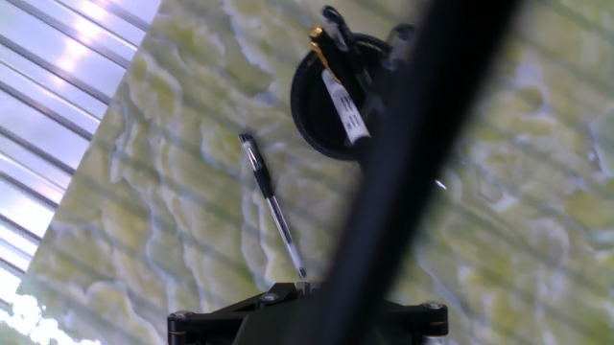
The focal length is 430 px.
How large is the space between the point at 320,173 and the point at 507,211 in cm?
18.0

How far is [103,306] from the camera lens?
442 millimetres

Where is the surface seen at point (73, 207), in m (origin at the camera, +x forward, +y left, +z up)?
(0.433, 0.236, -0.029)

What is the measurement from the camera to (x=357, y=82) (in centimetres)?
33.5

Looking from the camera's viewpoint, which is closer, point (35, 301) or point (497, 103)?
point (497, 103)

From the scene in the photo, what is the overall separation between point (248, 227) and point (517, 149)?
10.41 inches

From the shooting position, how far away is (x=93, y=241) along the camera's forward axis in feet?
1.427

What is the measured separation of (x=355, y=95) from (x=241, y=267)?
0.206 m

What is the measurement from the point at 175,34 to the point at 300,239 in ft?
0.749

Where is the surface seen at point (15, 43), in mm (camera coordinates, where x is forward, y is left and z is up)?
(418, 286, 131)

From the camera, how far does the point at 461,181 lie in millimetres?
410

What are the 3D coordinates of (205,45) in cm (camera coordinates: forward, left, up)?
(40.8, 9.9, 12.5)

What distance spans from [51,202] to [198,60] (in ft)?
0.673

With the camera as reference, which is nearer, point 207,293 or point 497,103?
point 497,103

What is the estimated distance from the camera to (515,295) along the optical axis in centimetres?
41.9

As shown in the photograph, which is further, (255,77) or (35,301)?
(35,301)

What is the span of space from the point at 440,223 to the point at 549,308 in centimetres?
13.3

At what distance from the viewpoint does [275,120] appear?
1.354ft

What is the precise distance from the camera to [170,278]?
0.435 metres

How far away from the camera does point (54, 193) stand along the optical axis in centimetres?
43.3

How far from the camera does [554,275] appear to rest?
1.362 ft
